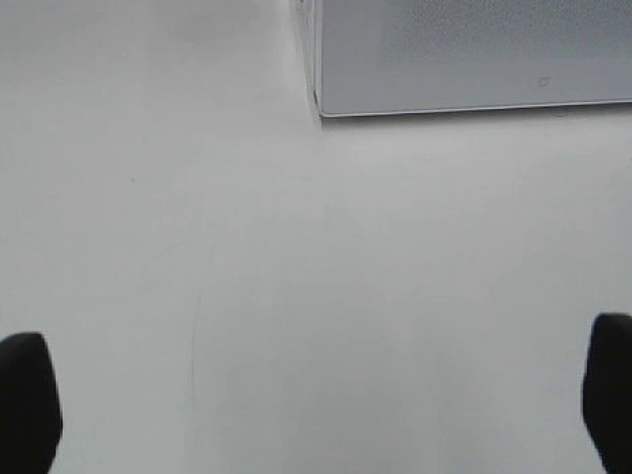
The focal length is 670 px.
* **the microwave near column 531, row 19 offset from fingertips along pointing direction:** 413 mm.
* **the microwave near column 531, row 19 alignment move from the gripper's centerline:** Right by 158 mm; up by 43 mm.
